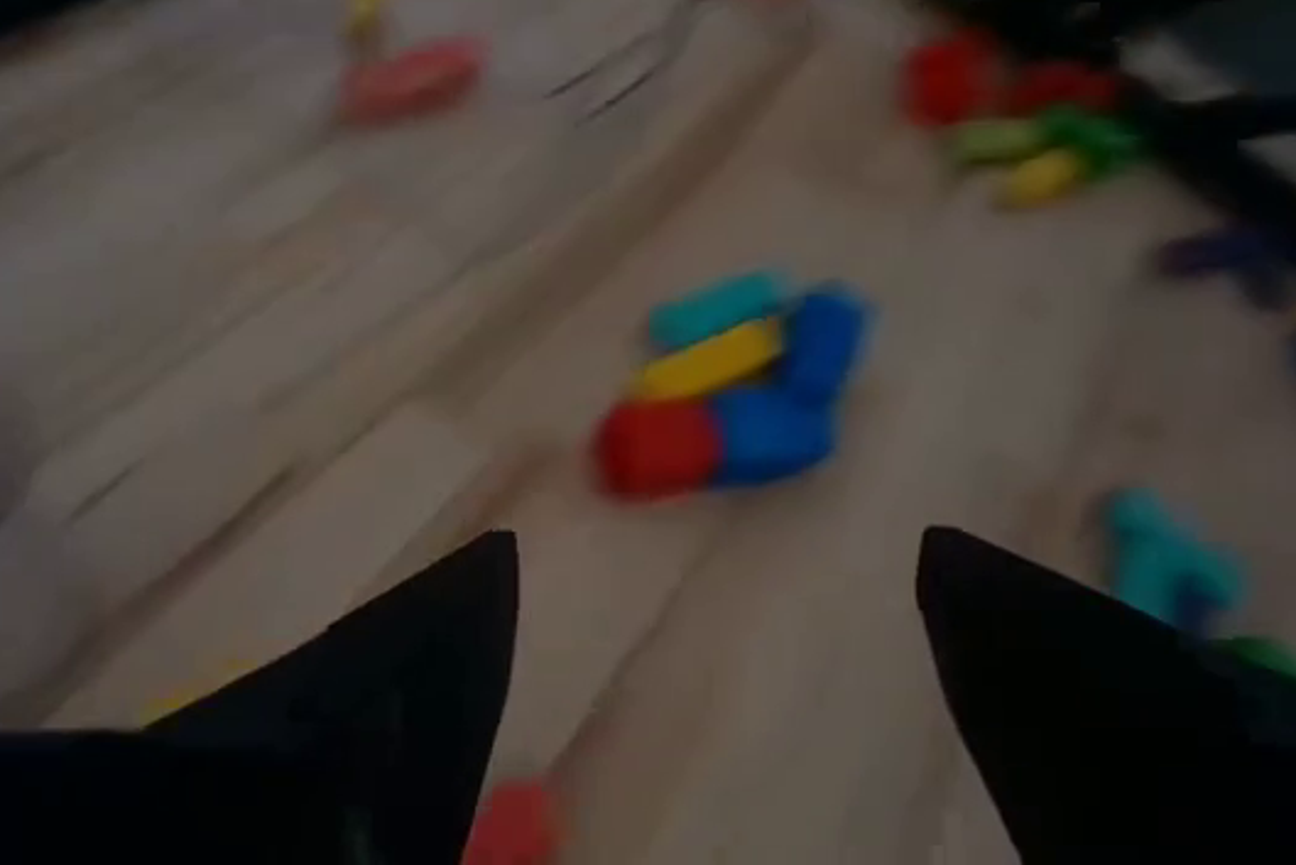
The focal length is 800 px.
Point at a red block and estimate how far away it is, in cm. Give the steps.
Location: (657, 437)
Opposite edges: (596, 452), (719, 447)
Size in the image = √((719 − 596)² + (452 − 447)²) = 123 px
True size ≈ 5.1 cm
Depth = focal length × true size / size in the image = 800 × 5.1 / 123 = 33.2 cm
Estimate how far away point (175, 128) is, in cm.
35.8
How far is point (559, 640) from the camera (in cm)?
30.5
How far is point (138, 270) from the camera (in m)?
0.32
